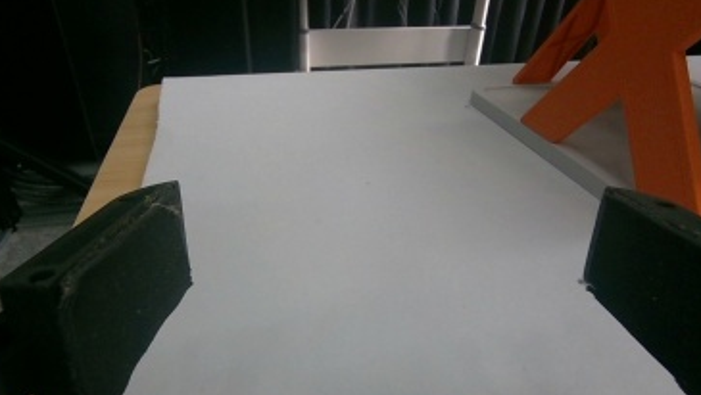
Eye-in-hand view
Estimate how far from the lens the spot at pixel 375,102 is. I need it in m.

Its depth is about 0.364 meters.

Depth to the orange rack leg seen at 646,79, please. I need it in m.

It's roughly 0.205 meters from the lens.

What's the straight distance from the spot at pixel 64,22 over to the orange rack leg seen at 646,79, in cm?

My estimate is 122.8 centimeters.

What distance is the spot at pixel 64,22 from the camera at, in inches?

39.5 inches from the camera.

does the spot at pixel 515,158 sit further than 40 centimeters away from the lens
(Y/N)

N

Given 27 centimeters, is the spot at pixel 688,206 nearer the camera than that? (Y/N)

Y

